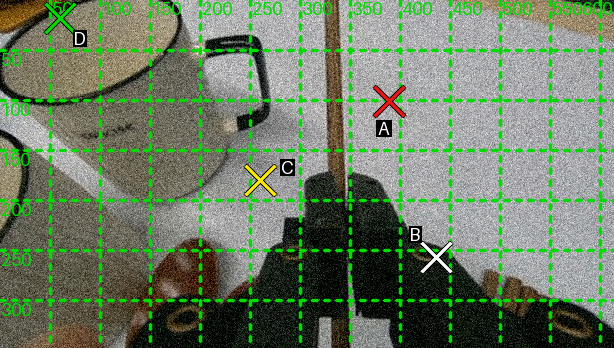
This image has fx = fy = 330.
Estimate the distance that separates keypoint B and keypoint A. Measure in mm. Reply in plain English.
Straight-line distance, keypoint B to keypoint A: 206 millimetres.
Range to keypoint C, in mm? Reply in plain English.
Relative to the camera, keypoint C sits at a depth of 225 millimetres.
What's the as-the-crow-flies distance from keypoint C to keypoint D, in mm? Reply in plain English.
The actual distance between keypoint C and keypoint D is close to 144 millimetres.
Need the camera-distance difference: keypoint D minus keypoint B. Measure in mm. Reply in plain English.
Compared with keypoint B, keypoint D is farther from the lens by 112 millimetres.
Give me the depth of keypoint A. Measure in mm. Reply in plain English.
From the lens, keypoint A is about 255 millimetres away.
